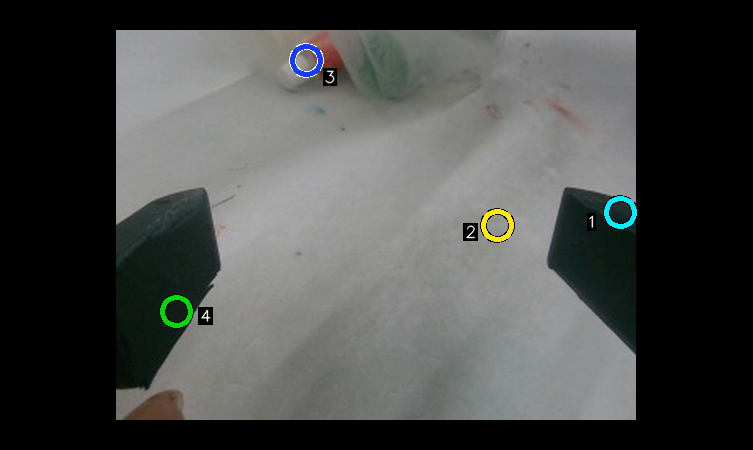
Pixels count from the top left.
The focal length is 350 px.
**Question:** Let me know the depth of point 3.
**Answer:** 0.212 m

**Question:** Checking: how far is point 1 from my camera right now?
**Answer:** 0.072 m

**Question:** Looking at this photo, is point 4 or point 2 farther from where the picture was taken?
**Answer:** Point 2

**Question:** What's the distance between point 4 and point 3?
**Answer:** 0.184 m

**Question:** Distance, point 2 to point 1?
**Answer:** 0.087 m

